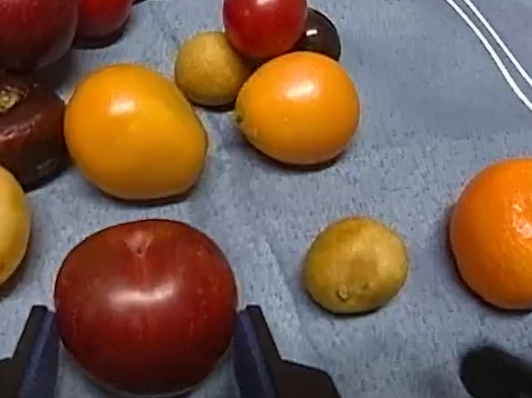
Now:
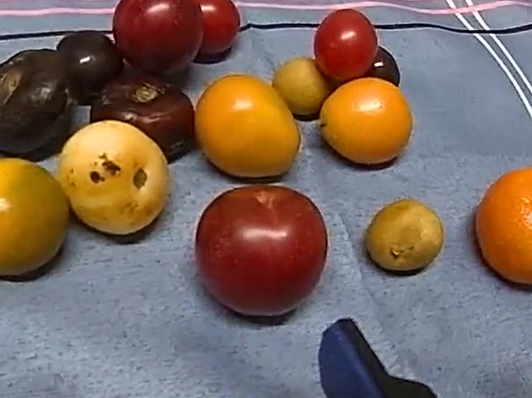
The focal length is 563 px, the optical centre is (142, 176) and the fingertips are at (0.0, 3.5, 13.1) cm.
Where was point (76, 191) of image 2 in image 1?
out of view
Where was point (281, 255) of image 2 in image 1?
[158, 324]
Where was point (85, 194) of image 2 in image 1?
out of view
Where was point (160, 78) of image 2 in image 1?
[27, 77]
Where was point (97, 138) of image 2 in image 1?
out of view
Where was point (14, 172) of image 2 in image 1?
out of view
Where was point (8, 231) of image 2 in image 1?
out of view
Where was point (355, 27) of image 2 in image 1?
out of view
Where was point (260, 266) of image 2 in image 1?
[130, 340]
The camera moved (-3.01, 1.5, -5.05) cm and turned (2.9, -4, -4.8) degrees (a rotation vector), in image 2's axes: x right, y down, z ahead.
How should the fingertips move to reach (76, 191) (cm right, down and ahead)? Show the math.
In image 1: out of view, so can't triangulate
Estimated depth ≈ 18.4 cm
Right of the camera = (x - centre x) * depth / focal length = (76 - 142) * 18.4 / 563 = -2.2 cm
Down from the camera = (y - centre y) * depth / focal length = (191 - 176) * 18.4 / 563 = 0.5 cm
From the fingertips = (right, down, depth) - fingertips = (-2.2, 0.5, 18.4) - (0.0, 3.5, 13.1) = (-2.2, -3.0, 5.3) cm
Is that point where the fingertips would close? no
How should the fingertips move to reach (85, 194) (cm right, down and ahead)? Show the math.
In image 1: out of view, so can't triangulate
Estimated depth ≈ 18.3 cm
Right of the camera = (x - centre x) * depth / focal length = (85 - 142) * 18.3 / 563 = -1.9 cm
Down from the camera = (y - centre y) * depth / focal length = (194 - 176) * 18.3 / 563 = 0.6 cm
From the fingertips = (right, down, depth) - fingertips = (-1.9, 0.6, 18.3) - (0.0, 3.5, 13.1) = (-1.9, -2.9, 5.2) cm
Is that point where the fingertips would close? no
